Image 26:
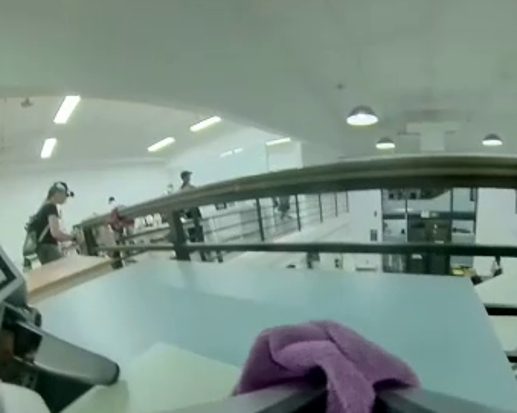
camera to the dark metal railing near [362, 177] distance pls Around 54.2 centimetres.
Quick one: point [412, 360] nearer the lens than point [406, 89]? yes
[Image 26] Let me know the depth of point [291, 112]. 433.9 centimetres from the camera.
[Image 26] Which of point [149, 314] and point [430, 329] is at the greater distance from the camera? That would be point [149, 314].
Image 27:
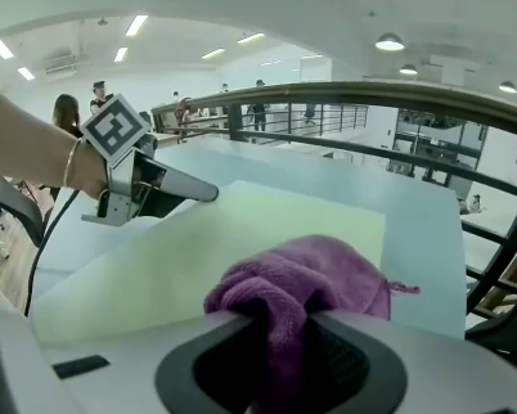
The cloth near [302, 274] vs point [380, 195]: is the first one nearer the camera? yes
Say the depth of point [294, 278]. Its depth is about 9.6 centimetres.
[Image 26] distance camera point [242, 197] I'd estimate 81.6 centimetres.
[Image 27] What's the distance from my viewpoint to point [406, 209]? I'd estimate 32.1 centimetres.
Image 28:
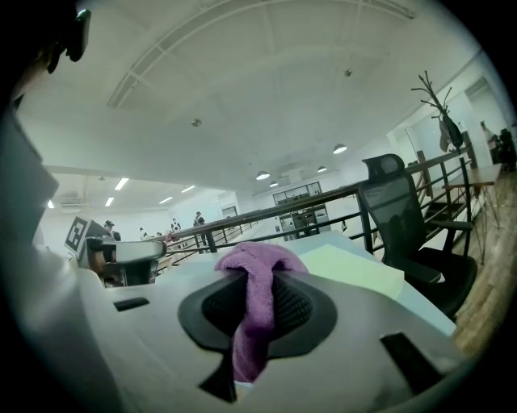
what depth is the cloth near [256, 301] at The depth is 7.9 centimetres.
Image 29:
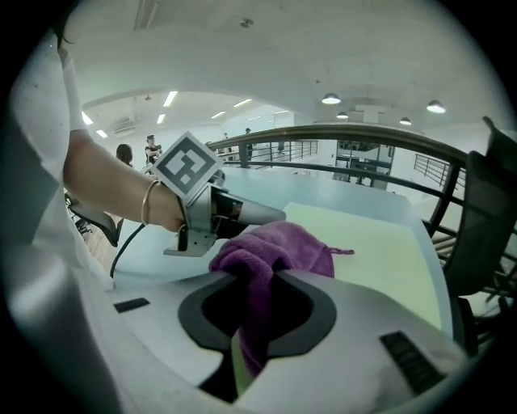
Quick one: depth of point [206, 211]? Close to 13.4 centimetres.
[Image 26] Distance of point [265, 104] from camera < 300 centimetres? no
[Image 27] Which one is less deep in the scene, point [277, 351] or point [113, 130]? Point [277, 351], by the look of it.
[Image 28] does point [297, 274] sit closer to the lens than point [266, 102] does yes
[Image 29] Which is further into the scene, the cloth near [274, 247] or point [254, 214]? My answer is point [254, 214].
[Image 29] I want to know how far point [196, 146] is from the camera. It's roughly 12.7 centimetres from the lens.
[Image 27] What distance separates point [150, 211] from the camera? Approximately 27.2 centimetres.
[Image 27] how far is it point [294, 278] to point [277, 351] Around 3.8 centimetres, point to point.
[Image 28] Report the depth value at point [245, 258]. Roughly 9.1 centimetres from the viewpoint.
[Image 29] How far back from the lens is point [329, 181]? I'd estimate 51.0 centimetres.
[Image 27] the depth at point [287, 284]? Somewhere near 9.5 centimetres.
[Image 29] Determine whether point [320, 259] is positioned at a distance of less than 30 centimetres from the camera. yes
